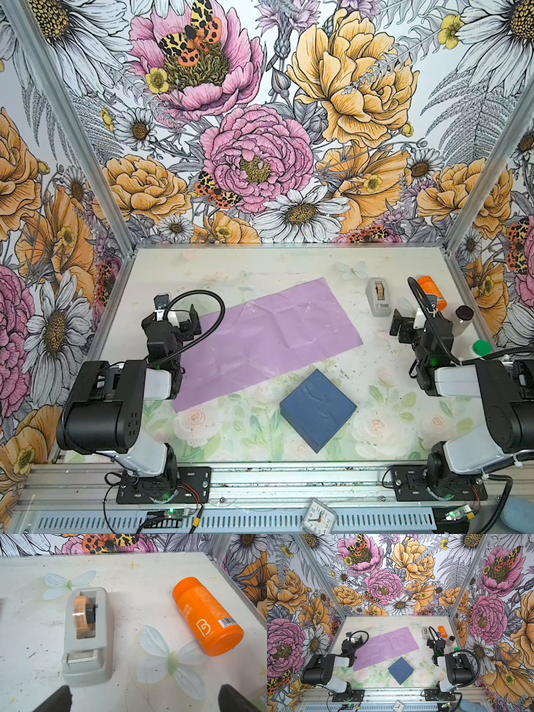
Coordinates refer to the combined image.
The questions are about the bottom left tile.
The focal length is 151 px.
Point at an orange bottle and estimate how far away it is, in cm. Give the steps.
Location: (208, 616)
Endpoints: (190, 628), (219, 603)
Apparent span = √((219 - 190)² + (628 - 603)²) = 38 px
True span ≈ 5.0 cm
Distance = focal length × true span / apparent span = 151 × 5.0 / 38 = 19.9 cm
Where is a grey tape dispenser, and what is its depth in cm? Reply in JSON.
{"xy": [86, 637], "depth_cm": 18.5}
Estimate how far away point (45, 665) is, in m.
0.193
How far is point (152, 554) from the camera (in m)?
0.402
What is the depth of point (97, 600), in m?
0.204
